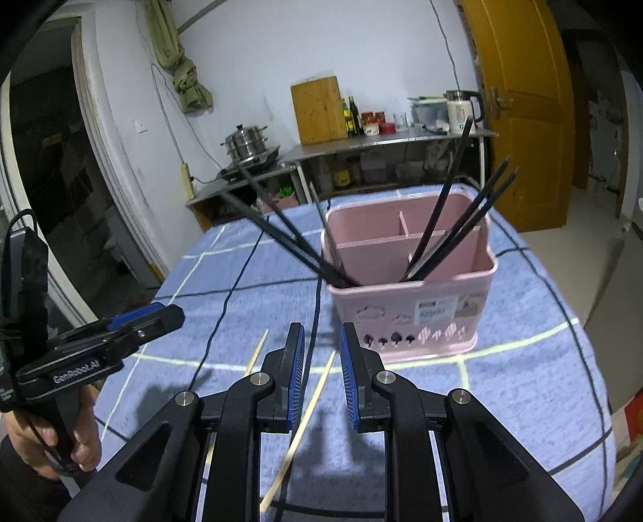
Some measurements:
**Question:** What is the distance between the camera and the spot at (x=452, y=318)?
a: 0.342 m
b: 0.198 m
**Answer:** b

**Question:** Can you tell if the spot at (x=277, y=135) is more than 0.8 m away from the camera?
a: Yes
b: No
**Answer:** a

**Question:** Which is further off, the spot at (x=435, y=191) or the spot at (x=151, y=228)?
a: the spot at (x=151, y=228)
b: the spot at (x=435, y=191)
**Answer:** a

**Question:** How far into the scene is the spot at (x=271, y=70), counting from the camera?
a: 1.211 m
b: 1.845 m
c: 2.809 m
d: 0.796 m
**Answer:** a

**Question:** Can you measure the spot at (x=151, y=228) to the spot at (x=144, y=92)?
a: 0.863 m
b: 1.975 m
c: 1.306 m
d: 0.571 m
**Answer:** a

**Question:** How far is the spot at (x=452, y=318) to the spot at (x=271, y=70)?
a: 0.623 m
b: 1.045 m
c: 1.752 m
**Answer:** c

